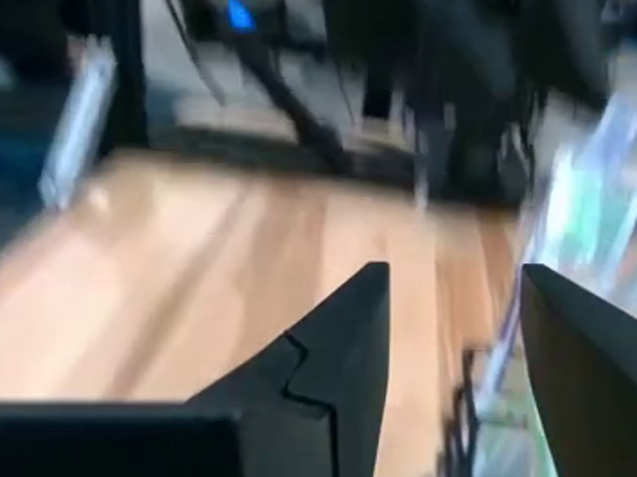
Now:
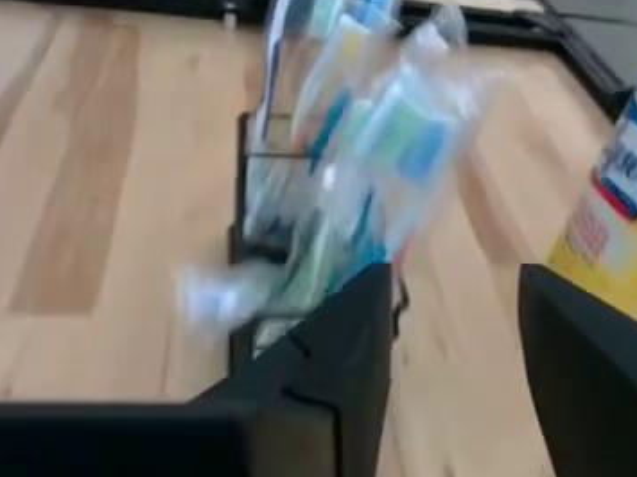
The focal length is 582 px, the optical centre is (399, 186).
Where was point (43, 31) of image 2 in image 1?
[234, 199]
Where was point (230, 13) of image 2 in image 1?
[421, 193]
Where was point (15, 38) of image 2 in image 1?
[208, 206]
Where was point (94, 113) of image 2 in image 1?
[271, 297]
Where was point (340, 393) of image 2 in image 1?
on the gripper
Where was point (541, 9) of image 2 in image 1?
out of view
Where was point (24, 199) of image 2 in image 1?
hidden
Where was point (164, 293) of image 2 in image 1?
out of view
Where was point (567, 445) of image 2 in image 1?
on the gripper
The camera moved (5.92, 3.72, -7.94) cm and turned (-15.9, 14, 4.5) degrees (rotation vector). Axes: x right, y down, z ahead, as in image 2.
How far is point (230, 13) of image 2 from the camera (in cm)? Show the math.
Match in image 1: (421, 193)
Lens distortion: small
Without the rotation = (421, 193) rotated by (15.9, -14, -4.5) degrees = (268, 29)
Shift in x = 268 - 230 = 38 px
Pixels from centre = 268 - 399 = -131 px
Depth = (focal length * move right - pixels from centre * move ahead) / shift = (582 * 5.92 - (-131) * (-7.94)) / 38 = (3445.44 - 1040.14) / 38 = 2405.3 / 38 = 63.3 cm
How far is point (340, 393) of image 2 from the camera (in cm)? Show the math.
Match in image 1: it moves with the camera, so can't triangulate
Estimated depth ~ 6.2 cm
